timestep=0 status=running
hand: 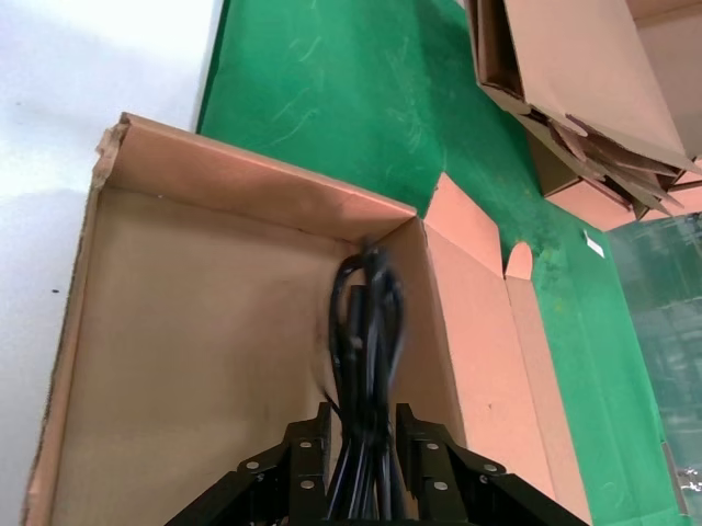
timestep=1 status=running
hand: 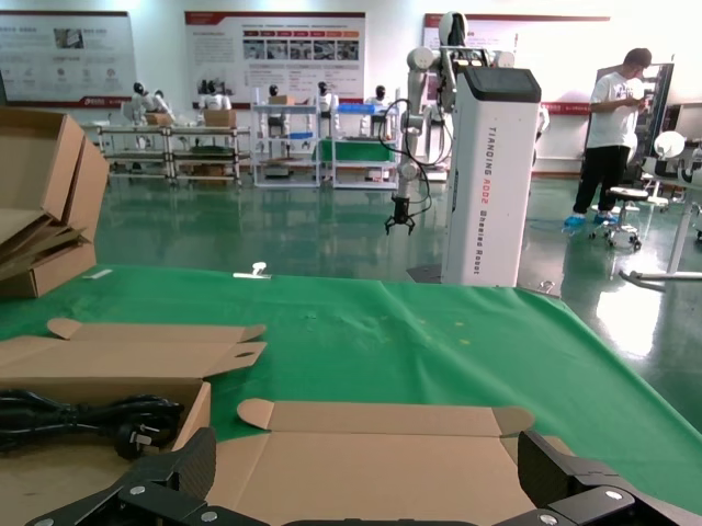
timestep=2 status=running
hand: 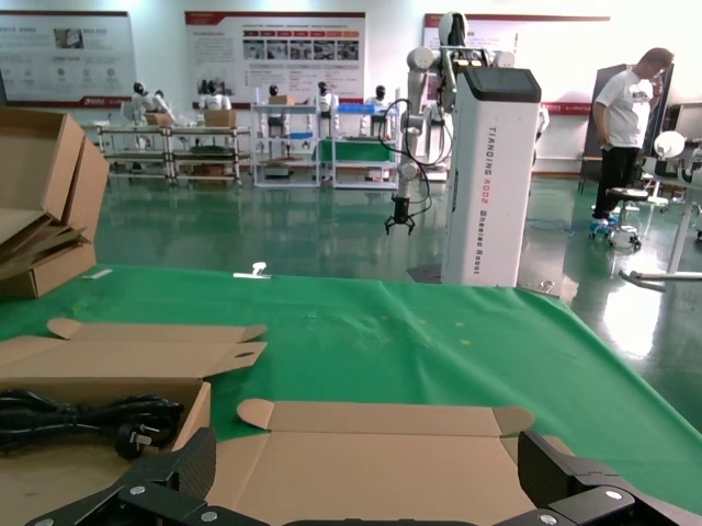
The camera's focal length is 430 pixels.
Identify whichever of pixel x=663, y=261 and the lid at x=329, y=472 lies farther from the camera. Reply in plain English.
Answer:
Pixel x=663, y=261 is the more distant one.
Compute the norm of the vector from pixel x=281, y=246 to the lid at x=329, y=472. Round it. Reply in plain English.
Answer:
roughly 3.15 meters
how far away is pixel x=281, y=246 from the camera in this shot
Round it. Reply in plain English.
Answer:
It's 3.46 meters away.
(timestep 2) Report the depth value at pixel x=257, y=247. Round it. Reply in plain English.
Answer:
3.44 meters from the camera.
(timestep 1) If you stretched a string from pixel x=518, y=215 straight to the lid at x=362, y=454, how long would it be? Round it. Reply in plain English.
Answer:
It comes to 1.41 meters.
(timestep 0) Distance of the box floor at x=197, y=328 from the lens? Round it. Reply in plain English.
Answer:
0.22 meters, roughly.
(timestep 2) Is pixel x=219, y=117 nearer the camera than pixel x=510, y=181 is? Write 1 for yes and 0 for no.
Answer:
0
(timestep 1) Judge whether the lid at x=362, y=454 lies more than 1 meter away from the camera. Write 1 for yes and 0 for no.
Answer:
0
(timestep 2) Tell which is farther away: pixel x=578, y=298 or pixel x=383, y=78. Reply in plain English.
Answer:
That would be pixel x=383, y=78.
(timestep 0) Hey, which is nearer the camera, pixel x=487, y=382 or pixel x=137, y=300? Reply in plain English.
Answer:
That's pixel x=137, y=300.
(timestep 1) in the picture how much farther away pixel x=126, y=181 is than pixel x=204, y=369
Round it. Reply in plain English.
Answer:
Estimated 5.47 meters.
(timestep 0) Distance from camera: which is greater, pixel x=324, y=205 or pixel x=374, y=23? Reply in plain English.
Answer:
Farther: pixel x=374, y=23
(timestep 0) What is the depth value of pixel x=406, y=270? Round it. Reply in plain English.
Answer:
About 0.28 meters.
